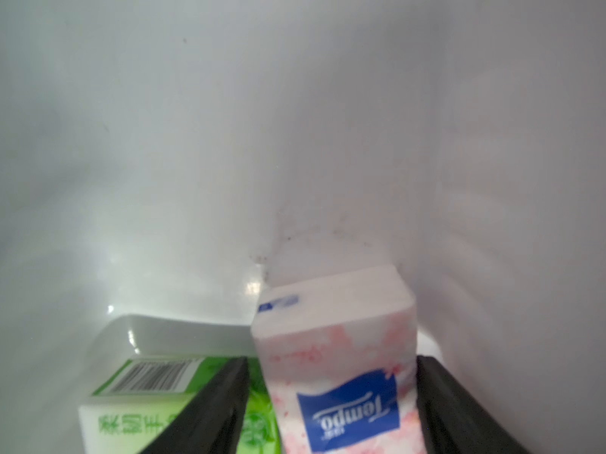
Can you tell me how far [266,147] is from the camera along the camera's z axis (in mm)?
91

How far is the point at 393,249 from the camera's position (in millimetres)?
96

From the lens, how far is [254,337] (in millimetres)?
79

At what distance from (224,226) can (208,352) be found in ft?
0.182

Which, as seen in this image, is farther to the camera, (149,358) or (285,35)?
(149,358)

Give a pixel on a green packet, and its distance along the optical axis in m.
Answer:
(142, 393), 0.095 m

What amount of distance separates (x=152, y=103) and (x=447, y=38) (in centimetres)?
9.7

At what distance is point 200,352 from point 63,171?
8.2 cm

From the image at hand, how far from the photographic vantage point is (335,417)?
85 millimetres

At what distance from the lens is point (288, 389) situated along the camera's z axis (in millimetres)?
82

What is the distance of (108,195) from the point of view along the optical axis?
9.7cm

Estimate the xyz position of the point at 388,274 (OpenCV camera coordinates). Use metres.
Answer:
(0.033, 0.017, 0.095)

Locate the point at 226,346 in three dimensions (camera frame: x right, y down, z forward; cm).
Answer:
(-3.3, 5.0, 11.4)

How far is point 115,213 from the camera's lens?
3.91 inches

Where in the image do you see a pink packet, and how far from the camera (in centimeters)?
(346,408), 8.4 centimeters

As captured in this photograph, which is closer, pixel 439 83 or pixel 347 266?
pixel 439 83

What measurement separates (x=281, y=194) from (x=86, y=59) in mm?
73

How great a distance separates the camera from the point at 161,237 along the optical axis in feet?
0.338
